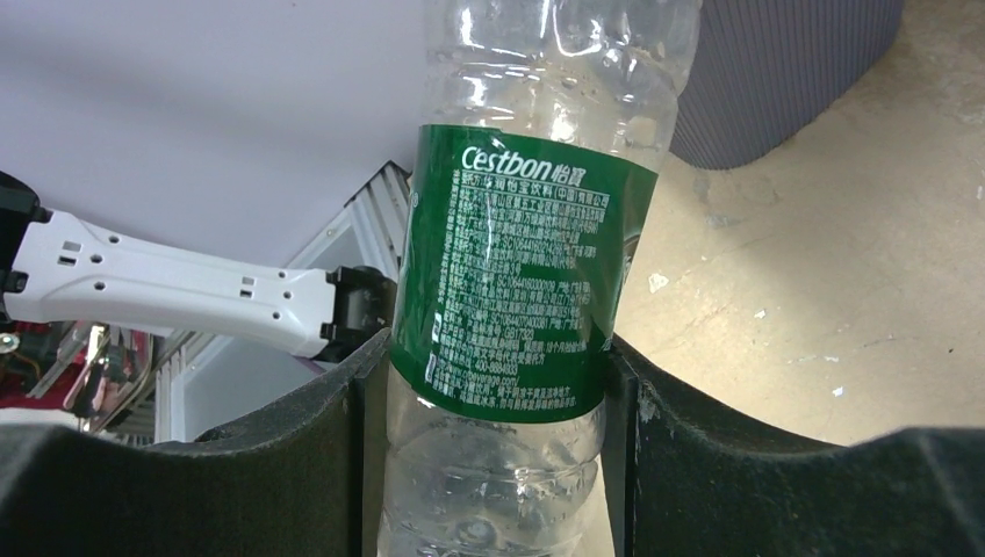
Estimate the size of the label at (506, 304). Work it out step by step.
Actual span: about 5.8 cm
Opposite edges: (483, 419), (541, 139)
Span in pixels = sqrt((541 - 483)^2 + (419 - 139)^2) = 286 px
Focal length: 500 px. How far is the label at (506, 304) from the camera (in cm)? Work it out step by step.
Depth = focal length * actual span / span in pixels = 500 * 5.8 / 286 = 10.1 cm
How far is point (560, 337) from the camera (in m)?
0.106
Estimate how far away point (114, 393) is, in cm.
101.8
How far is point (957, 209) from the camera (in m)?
0.324
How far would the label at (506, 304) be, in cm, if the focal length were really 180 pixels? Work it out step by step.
Depth = focal length * actual span / span in pixels = 180 * 5.8 / 286 = 3.7 cm
